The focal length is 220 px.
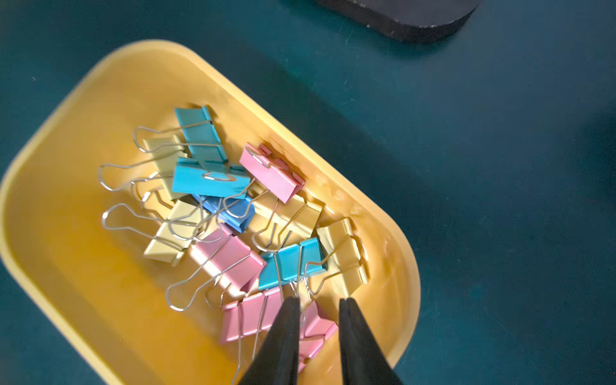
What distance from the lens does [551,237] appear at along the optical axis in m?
0.18

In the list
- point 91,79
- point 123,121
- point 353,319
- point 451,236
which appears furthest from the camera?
point 451,236

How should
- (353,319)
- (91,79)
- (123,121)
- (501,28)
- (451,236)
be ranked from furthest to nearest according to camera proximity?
1. (501,28)
2. (451,236)
3. (123,121)
4. (91,79)
5. (353,319)

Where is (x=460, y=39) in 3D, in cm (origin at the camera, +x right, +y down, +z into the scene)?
(14.3, -13.5, 20.8)

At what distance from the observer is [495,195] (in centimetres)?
18.9

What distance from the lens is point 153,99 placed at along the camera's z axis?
6.56 inches

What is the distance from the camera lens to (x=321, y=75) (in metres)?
0.21

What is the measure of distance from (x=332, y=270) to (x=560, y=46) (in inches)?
11.40

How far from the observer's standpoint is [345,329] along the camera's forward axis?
78mm

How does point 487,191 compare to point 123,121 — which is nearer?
point 123,121

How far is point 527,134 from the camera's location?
195 millimetres

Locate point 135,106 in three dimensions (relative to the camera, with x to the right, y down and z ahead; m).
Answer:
(-0.132, -0.057, 0.161)

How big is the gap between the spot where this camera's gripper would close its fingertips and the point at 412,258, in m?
0.07

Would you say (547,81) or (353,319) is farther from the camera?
(547,81)

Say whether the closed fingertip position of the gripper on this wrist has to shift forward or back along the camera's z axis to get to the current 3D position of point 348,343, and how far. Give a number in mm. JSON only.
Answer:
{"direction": "back", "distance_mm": 23}

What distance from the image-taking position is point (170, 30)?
0.22 meters

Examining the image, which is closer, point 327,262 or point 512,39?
point 327,262

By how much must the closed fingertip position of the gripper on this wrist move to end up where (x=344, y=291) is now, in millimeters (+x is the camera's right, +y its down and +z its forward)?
(25, 27, 80)

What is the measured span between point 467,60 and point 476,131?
2.59 inches

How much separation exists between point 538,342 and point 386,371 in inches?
8.24

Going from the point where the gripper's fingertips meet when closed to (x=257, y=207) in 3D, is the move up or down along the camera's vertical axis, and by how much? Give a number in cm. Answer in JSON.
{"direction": "up", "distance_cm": 3.6}

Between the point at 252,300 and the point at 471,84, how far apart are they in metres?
0.27

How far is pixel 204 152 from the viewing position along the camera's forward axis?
0.610ft

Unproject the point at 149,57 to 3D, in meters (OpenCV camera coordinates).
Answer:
(-0.112, -0.084, 0.147)

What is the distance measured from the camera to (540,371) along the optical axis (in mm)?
172

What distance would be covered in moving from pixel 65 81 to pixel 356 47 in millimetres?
296

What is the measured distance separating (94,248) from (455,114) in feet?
1.03
